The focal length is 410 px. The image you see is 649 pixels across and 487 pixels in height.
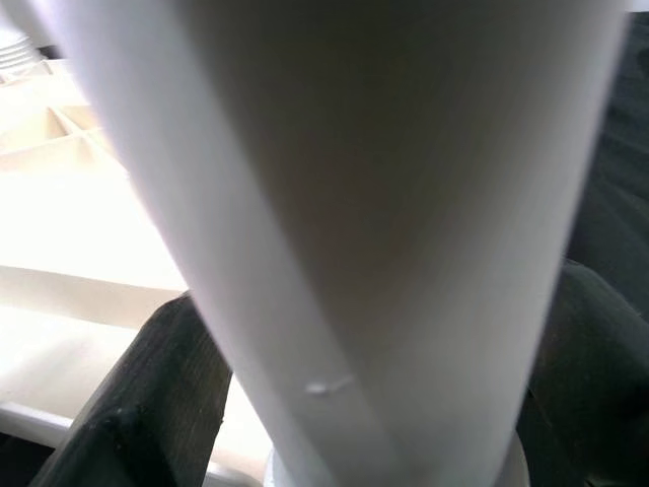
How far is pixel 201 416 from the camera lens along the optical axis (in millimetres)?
65

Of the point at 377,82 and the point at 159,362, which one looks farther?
the point at 159,362

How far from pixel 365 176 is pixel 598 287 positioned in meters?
0.048

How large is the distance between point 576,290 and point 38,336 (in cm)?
20.1

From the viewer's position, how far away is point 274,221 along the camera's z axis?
51 millimetres

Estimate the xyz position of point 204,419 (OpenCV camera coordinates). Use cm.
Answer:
(-1.9, 2.9, 6.5)

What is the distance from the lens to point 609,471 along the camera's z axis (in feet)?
0.203

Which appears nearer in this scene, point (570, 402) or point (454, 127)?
point (454, 127)

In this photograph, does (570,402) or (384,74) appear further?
(570,402)

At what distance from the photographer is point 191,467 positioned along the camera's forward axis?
62 mm

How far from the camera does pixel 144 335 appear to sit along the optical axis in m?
0.065

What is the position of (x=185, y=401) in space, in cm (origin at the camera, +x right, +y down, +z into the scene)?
(-2.1, 2.5, 6.2)

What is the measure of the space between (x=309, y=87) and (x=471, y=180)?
2.1 cm

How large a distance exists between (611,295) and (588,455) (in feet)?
0.081

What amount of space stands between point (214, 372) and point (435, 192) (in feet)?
0.156

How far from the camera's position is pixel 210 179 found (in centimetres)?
5.4

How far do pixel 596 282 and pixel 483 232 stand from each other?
0.105ft

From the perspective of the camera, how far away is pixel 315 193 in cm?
4.7

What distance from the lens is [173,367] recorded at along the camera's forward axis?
62mm

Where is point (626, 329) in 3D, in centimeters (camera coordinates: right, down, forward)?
(4.4, 1.3, 6.0)

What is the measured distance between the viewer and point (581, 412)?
62 mm
